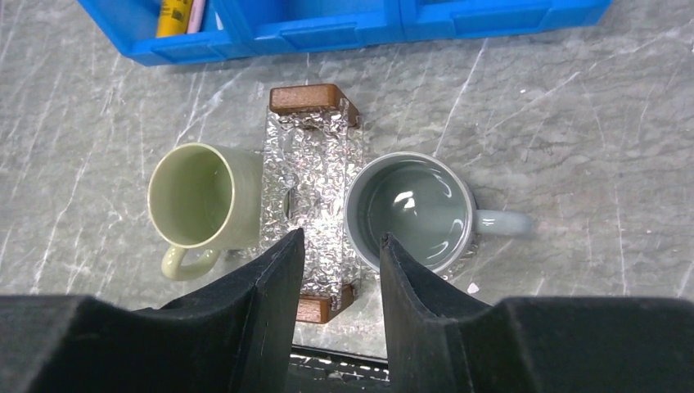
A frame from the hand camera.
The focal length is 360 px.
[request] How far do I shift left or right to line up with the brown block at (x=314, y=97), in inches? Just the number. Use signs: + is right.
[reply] -1.0
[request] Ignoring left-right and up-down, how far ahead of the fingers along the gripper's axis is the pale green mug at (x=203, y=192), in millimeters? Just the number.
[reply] 156
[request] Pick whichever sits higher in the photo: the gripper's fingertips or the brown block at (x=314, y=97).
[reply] The brown block at (x=314, y=97)
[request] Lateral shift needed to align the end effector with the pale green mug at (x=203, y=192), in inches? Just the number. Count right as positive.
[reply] -5.9
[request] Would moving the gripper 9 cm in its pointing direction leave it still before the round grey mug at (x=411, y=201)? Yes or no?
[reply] Yes
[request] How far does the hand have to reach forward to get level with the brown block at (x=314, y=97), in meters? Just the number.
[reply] 0.164
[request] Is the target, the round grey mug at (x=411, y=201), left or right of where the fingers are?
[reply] right
